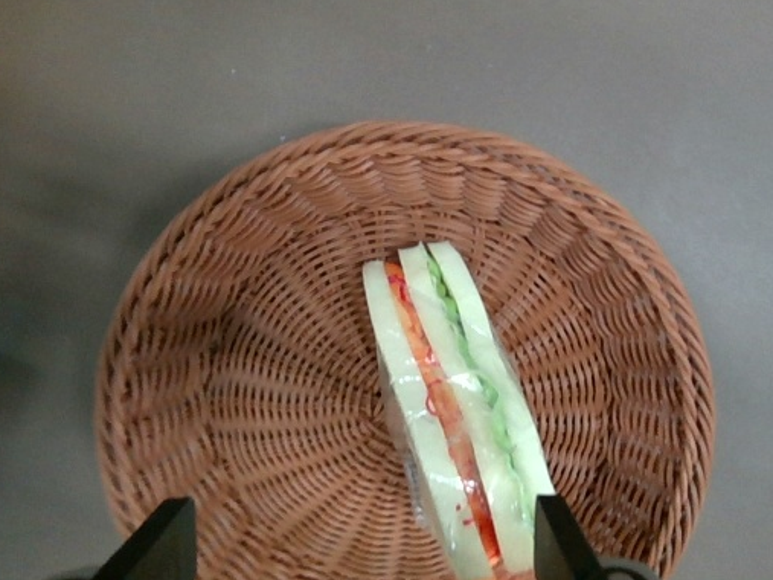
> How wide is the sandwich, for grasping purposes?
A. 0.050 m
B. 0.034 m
A
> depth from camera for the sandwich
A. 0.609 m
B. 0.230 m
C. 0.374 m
B
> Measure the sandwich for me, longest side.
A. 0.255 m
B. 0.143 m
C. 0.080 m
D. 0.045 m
B
